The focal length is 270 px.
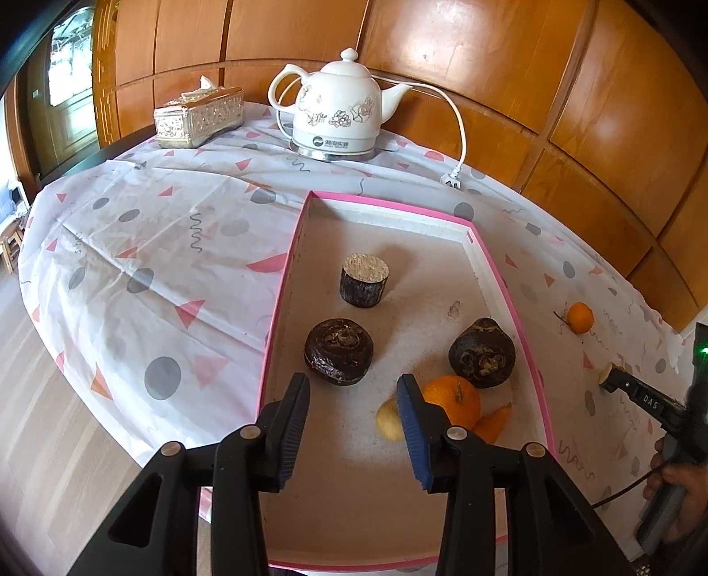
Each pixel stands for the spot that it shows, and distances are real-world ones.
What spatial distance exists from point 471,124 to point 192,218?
1.566 feet

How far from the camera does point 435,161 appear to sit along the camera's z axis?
0.428 m

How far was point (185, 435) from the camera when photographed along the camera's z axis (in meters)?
0.129

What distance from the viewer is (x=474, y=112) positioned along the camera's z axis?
0.360 m

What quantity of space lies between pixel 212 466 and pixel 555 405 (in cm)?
26.1

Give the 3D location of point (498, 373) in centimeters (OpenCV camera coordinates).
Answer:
(9.7, 4.3, 15.8)

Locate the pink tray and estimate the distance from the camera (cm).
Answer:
(283, 283), 17.4 cm

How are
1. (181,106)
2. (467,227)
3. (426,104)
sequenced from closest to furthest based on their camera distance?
1. (467,227)
2. (181,106)
3. (426,104)

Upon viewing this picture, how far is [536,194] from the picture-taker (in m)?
0.411

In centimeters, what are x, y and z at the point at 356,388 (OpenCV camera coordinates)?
(0.3, 5.0, 16.6)

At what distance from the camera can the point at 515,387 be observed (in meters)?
0.181

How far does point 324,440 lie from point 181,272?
17.6cm

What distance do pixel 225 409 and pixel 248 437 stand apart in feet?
0.289

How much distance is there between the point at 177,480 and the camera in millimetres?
51

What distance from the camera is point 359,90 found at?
30.5 cm

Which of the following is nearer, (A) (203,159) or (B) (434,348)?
(B) (434,348)

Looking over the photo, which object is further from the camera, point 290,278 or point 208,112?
point 208,112

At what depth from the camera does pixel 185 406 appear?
0.451 ft
